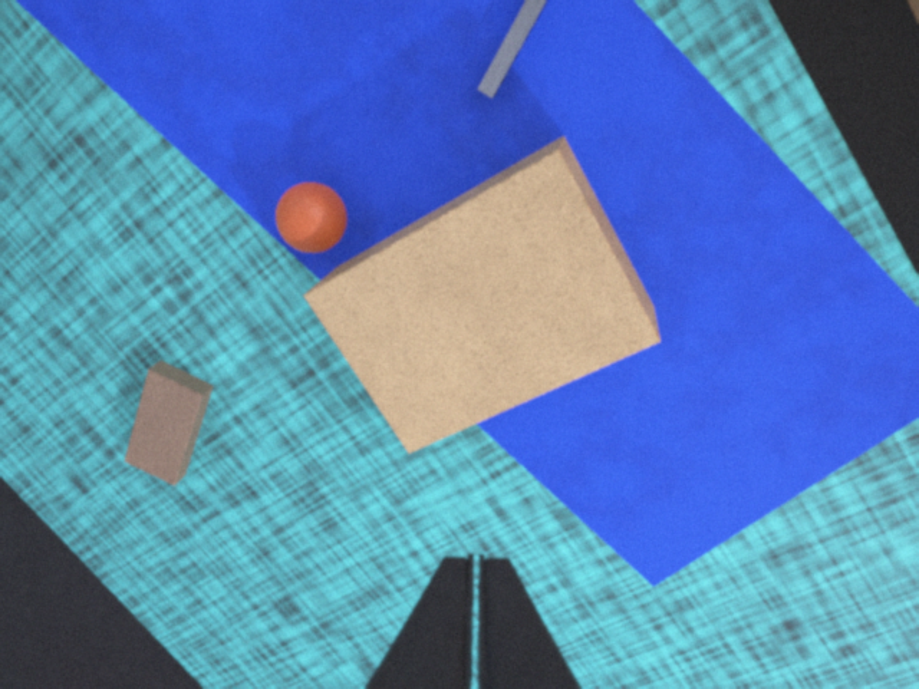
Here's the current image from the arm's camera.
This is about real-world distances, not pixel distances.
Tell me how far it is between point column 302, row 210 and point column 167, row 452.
22.0 cm.
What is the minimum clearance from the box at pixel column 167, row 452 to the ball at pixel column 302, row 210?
13.2 cm.
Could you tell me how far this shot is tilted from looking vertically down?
25°.
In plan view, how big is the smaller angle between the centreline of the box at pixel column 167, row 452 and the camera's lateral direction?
66°.
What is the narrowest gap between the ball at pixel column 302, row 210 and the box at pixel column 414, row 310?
1.3 cm.
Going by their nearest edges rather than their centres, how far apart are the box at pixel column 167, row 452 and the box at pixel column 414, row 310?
12.7 cm.
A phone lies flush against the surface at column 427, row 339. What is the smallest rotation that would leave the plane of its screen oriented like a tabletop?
0°.
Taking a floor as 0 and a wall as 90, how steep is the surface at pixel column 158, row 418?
0°.
